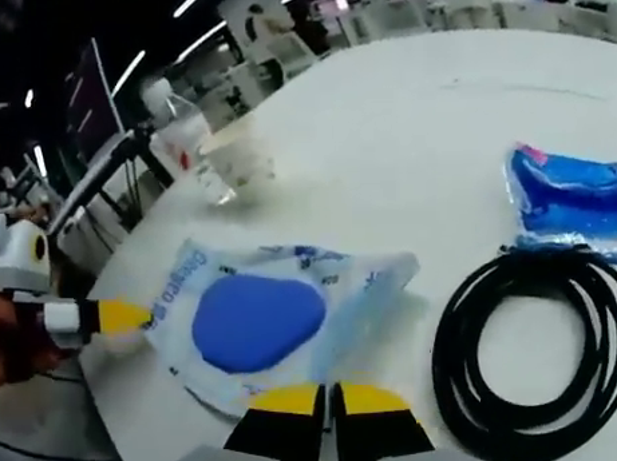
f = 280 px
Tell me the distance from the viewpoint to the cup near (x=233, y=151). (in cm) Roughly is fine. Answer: 25 centimeters
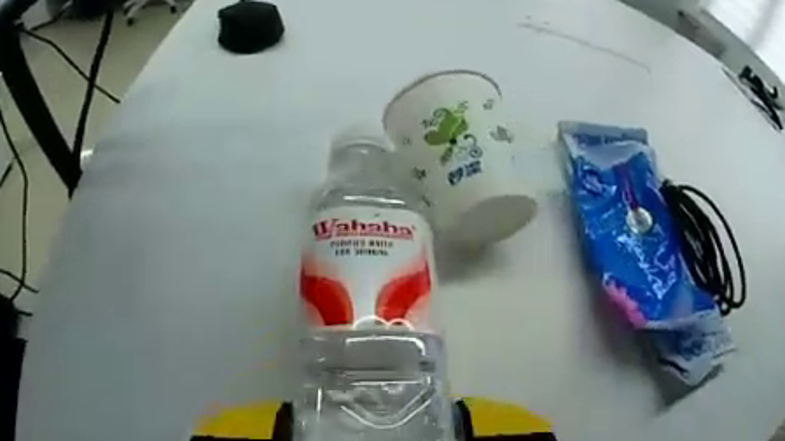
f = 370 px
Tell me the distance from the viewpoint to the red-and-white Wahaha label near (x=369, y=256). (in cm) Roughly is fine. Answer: 12 centimeters
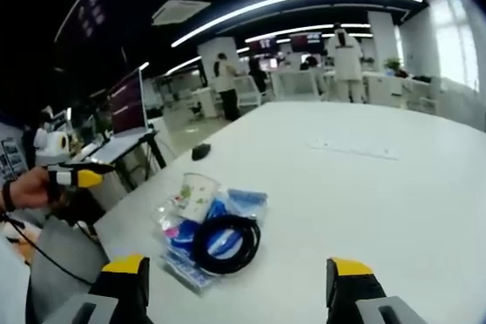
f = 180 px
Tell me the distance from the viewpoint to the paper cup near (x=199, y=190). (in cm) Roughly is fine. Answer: 33 centimeters
